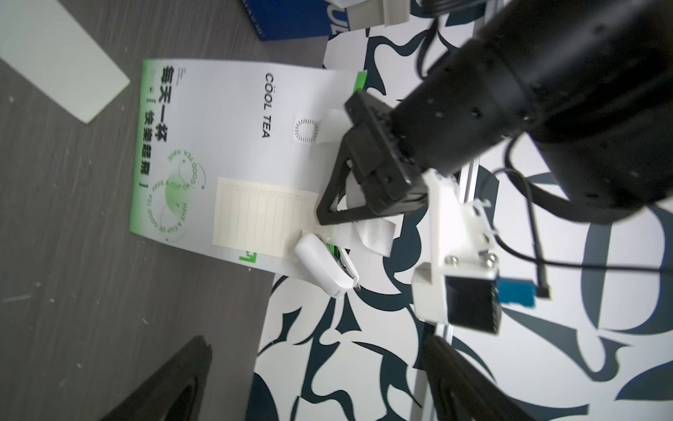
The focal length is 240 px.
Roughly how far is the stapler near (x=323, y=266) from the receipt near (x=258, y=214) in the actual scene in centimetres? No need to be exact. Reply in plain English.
The actual distance between the stapler near (x=323, y=266) and the receipt near (x=258, y=214) is close to 9 cm.
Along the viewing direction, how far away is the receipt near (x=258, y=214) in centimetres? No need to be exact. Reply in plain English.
Along the camera's viewing axis, the receipt near (x=258, y=214) is 24 cm out.
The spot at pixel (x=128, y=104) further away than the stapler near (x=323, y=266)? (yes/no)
yes
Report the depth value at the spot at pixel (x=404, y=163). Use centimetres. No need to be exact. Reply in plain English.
Judging by eye, the spot at pixel (x=404, y=163) is 13 cm from the camera.
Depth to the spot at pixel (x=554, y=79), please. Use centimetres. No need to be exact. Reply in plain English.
Looking through the camera, the spot at pixel (x=554, y=79) is about 11 cm away.
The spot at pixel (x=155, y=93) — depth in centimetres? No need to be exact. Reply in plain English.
Seen from the camera, the spot at pixel (x=155, y=93) lies at a depth of 27 cm.
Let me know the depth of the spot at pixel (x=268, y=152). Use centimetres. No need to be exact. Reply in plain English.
The spot at pixel (x=268, y=152) appears at a camera distance of 24 cm.
